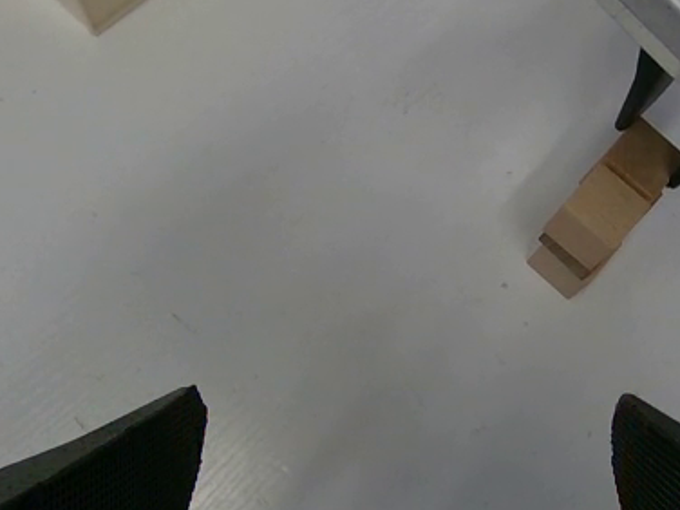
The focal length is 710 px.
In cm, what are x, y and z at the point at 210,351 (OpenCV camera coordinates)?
(-6.1, 4.7, 34.6)

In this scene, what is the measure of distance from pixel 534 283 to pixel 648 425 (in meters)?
0.254

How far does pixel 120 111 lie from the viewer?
0.384 metres

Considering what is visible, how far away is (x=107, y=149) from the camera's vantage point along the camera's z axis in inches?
14.84

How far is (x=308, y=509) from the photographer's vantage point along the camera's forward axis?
323 mm

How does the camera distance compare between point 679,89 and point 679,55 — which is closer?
point 679,55

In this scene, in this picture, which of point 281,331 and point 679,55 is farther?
point 281,331

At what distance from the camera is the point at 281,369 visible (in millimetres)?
344

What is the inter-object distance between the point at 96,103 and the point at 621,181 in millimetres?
262

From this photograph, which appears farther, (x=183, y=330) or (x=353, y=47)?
(x=353, y=47)

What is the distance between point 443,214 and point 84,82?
196 mm

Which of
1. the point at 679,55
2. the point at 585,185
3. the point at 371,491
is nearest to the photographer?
the point at 679,55

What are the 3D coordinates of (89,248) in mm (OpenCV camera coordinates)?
(-119, -2, 360)

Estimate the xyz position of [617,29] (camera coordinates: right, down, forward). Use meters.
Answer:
(0.166, -0.135, 0.418)

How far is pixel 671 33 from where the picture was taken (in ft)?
0.550

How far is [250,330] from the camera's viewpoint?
0.350 m

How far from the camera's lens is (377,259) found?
365mm

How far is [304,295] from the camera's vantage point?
35.6 cm

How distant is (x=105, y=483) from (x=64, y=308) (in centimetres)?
25.8

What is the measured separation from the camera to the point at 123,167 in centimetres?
37.4

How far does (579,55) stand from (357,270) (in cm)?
18.8

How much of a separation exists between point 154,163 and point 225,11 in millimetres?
96

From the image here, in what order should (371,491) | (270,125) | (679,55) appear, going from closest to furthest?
1. (679,55)
2. (371,491)
3. (270,125)
